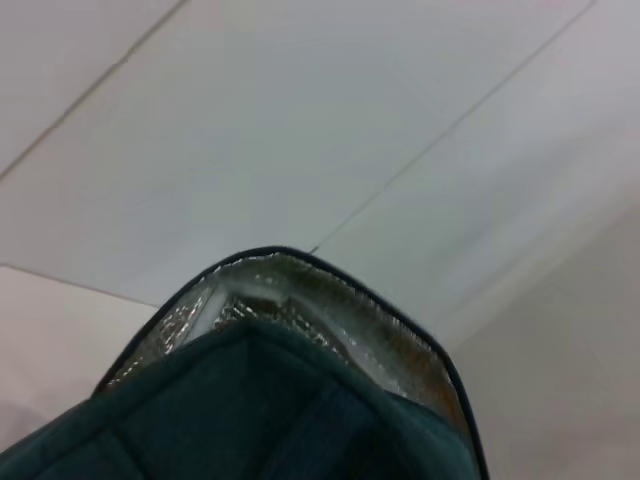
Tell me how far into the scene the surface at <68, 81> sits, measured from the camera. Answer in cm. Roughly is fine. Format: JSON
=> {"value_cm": 36}
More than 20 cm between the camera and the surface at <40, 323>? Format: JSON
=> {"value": true}
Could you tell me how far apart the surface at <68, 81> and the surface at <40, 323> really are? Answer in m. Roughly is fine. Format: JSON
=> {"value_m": 0.17}
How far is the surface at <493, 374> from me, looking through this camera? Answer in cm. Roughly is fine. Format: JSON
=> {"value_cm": 162}
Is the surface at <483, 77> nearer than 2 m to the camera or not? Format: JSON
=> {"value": true}
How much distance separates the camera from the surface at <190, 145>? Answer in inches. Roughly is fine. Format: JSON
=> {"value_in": 18}
